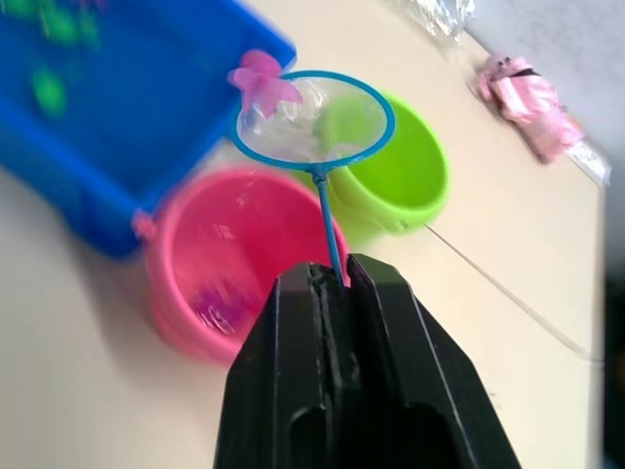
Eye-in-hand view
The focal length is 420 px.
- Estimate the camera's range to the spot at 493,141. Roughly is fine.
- 56cm
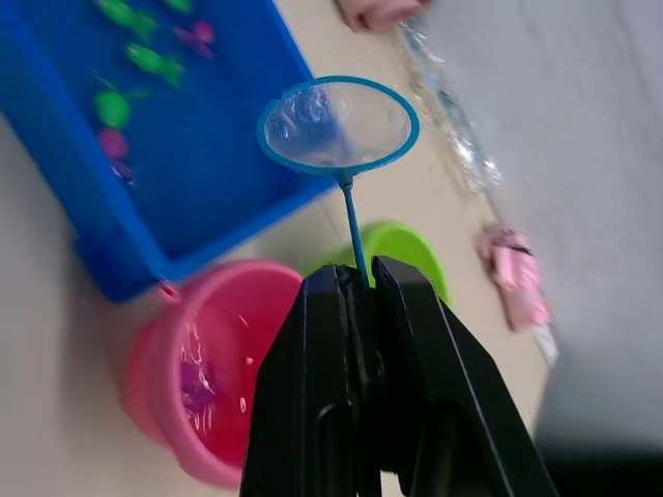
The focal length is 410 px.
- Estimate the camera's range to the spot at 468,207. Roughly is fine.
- 67cm
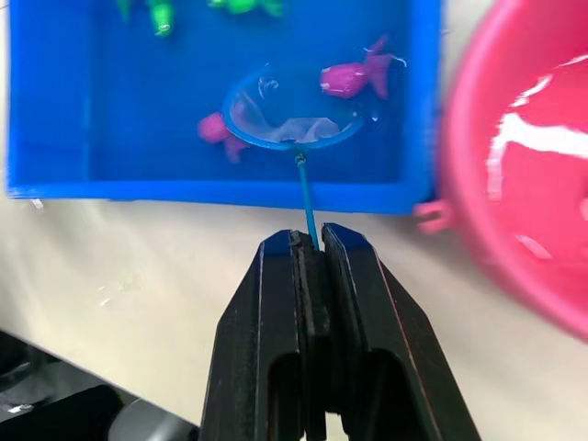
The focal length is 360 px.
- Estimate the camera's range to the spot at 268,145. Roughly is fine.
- 16cm
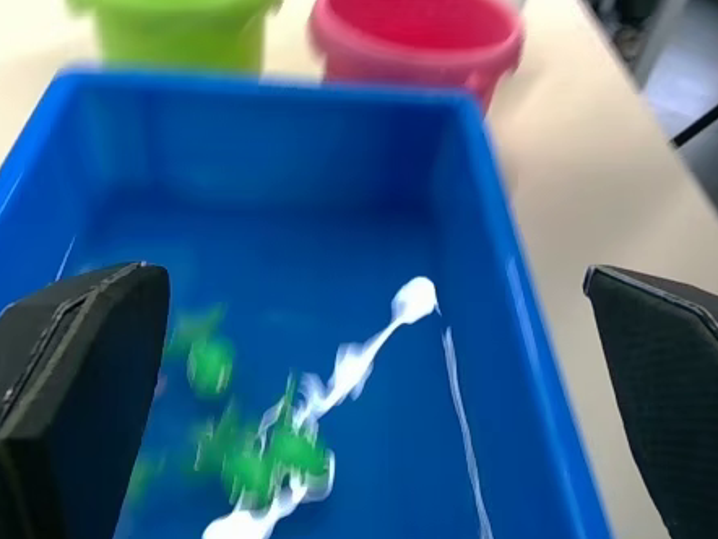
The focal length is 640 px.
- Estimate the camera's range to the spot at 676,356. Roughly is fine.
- 7cm
